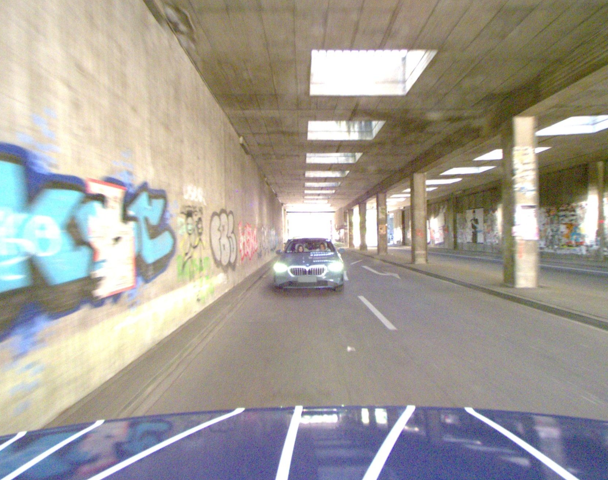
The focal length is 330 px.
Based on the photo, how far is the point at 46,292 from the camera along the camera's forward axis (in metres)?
2.70

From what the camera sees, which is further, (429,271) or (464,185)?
(464,185)

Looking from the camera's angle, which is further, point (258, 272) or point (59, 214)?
point (258, 272)

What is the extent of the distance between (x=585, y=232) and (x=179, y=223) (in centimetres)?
1861

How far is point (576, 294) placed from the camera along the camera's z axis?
8.22 metres

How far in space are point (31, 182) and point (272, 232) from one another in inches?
776

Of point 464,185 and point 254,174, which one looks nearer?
point 254,174

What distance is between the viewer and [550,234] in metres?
18.2

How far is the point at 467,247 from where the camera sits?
2754 centimetres

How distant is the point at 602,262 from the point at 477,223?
11.1 m

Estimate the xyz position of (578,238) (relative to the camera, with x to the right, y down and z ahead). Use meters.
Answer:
(13.30, -0.10, 16.30)

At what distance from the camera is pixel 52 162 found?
279cm

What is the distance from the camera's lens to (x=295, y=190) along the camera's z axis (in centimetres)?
2427

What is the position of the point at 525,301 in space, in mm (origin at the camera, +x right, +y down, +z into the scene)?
(4626, 1288, 7030)

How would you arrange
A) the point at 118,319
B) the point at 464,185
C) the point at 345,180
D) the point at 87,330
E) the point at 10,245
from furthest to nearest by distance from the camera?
the point at 464,185 → the point at 345,180 → the point at 118,319 → the point at 87,330 → the point at 10,245

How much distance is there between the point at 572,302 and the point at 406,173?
1001 cm

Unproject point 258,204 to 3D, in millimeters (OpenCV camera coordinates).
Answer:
(-2216, -1732, 16007)

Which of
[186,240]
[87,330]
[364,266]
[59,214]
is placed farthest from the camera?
[364,266]

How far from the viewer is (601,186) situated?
587 inches

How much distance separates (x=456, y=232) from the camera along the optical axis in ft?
95.5

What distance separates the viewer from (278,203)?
96.7 ft

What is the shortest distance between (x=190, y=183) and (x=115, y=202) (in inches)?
100

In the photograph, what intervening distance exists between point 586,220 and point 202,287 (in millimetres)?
17988
